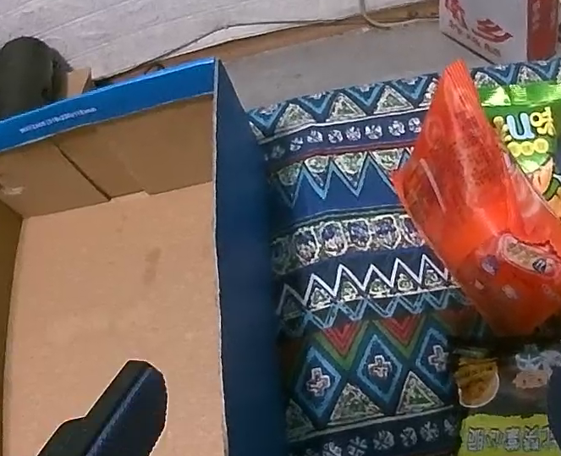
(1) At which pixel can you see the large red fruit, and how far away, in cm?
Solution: I don't see the large red fruit anywhere in the frame.
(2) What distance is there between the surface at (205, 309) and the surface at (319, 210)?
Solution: 9.9 centimetres
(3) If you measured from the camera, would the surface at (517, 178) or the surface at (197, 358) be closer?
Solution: the surface at (517, 178)
